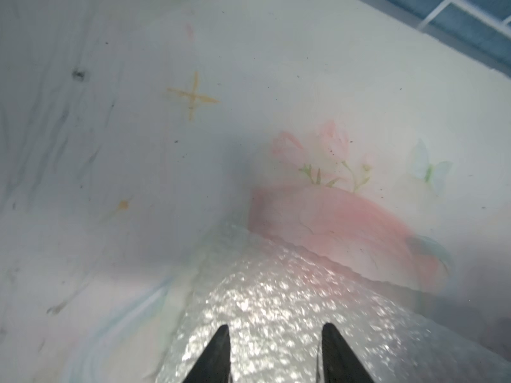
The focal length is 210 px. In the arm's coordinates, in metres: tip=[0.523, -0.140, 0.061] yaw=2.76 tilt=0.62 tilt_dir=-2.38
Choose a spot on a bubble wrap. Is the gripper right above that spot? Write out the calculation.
Bubble wrap: at (269, 289)
Where the gripper would land: (259, 288)
Gap right in the image ≈ 0.006 m
Gap up in the image ≈ -0.001 m
Image right, in the arm's axes = (cos(yaw), sin(yaw)) = (cos(2.76), sin(2.76)) = (-0.928, 0.372)
Image up, in the arm's axes = (-sin(yaw), cos(yaw)) = (-0.372, -0.928)
Move = gap right × image right + gap up × image up = 0.006 × (-0.928, 0.372) + (-0.001) × (-0.372, -0.928) = (-0.005, 0.003) m
Target = tip + move = (0.523, -0.140) + (-0.005, 0.003) = (0.518, -0.137) m
Distance to move = √((-0.005)² + 0.003²) = 0.006 m
Lined up (within 0.02 m)? 0.006 < 0.02, so yes
